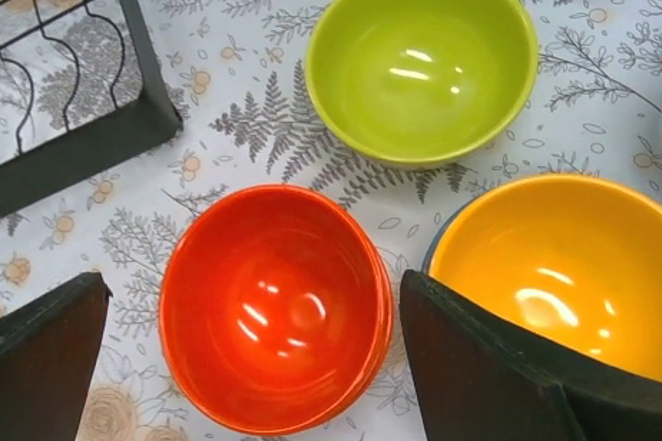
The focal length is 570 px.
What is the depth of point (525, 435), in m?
0.080
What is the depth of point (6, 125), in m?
0.404
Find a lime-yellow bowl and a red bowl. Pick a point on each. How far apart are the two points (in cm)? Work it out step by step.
Lime-yellow bowl: at (420, 63), depth: about 30.9 cm
Red bowl: at (277, 305), depth: about 29.4 cm
Offset in the image plane: about 15.3 cm
Depth offset = 30.9 - 29.4 = 1.5 cm
Distance = sqrt(offset in the image plane^2 + depth offset^2) = sqrt(15.3^2 + 1.5^2) = 15.4 cm
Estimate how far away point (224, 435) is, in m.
0.311
